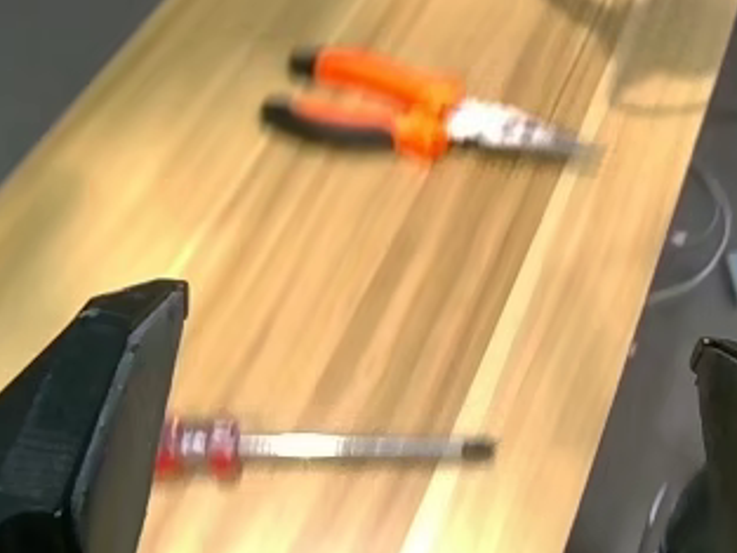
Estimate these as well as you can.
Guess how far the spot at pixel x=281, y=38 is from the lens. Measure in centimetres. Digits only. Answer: 48.0
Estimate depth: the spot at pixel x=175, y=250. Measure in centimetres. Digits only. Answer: 40.9
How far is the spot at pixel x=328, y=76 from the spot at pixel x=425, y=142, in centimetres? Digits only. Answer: 6.8
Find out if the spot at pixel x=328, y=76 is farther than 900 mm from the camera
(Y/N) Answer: N.
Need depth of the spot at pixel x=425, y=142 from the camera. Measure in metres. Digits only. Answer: 0.421
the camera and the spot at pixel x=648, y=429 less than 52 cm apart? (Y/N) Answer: N.
